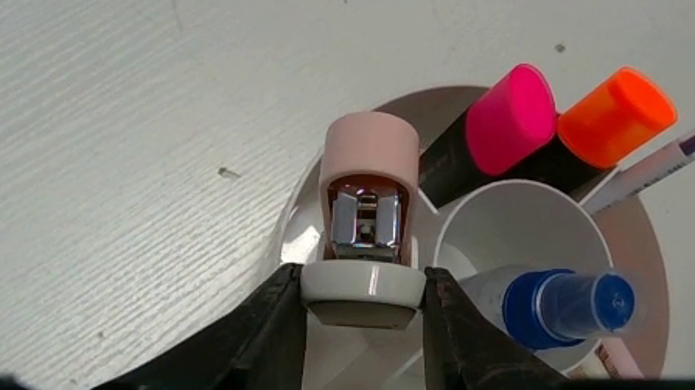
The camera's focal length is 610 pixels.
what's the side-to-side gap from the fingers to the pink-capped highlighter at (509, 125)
right 4.2 centimeters
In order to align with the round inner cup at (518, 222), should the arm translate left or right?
right
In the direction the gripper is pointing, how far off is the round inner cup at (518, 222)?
~4.3 centimeters
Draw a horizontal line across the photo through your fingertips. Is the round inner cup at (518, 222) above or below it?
above
